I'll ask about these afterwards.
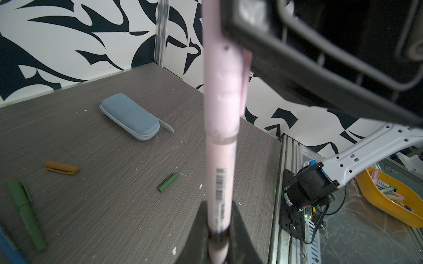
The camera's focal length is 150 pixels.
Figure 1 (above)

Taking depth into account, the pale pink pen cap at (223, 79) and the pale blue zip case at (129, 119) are 17.5 in apart.
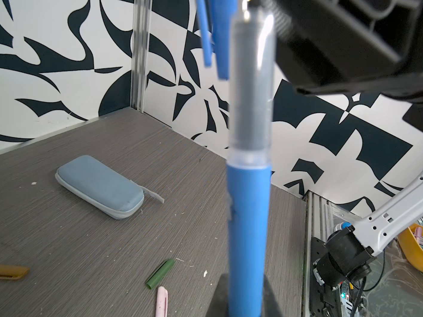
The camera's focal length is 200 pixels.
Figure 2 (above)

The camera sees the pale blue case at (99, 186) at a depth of 16.1 in.
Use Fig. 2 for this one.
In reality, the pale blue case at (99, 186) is 3.2 in wide.
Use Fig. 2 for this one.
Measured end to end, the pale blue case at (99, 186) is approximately 7.0 in.
